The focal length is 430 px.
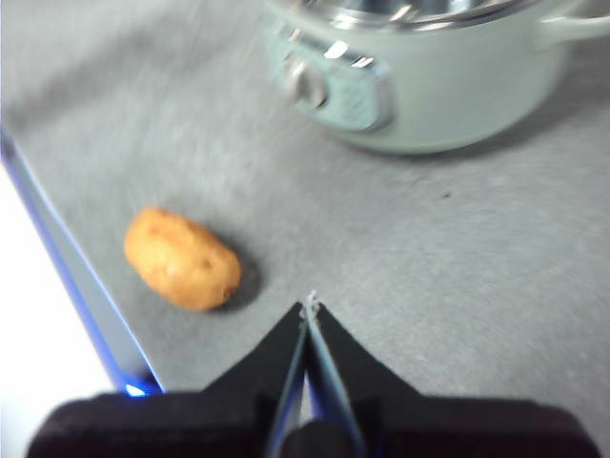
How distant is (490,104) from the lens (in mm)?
298

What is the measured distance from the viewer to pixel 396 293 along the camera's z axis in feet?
1.027

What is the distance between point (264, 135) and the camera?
0.403 meters

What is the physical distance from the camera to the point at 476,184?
343mm

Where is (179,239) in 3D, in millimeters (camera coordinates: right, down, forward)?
(-95, 8, 306)

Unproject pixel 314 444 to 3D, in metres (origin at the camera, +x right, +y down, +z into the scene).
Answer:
(0.000, 0.035, 0.070)

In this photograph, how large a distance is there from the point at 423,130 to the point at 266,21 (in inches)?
5.38

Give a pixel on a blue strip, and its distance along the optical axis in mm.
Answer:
[66, 277], 367 mm

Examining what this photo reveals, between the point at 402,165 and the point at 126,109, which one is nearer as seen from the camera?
the point at 402,165

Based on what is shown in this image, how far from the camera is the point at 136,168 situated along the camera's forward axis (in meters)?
0.409

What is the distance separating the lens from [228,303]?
0.332 meters

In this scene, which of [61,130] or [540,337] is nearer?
[540,337]

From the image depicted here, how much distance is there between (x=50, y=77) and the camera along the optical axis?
0.492 metres

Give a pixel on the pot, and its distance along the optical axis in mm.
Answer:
[447, 86], 277 mm

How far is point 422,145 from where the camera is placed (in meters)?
0.325

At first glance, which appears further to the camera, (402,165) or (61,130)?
(61,130)

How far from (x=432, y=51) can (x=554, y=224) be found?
16.1cm

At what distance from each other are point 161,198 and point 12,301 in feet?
0.487

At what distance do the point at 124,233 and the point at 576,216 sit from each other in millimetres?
363

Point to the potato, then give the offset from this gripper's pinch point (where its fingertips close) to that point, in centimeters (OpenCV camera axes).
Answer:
[183,260], offset (-8.9, -0.3, 16.4)
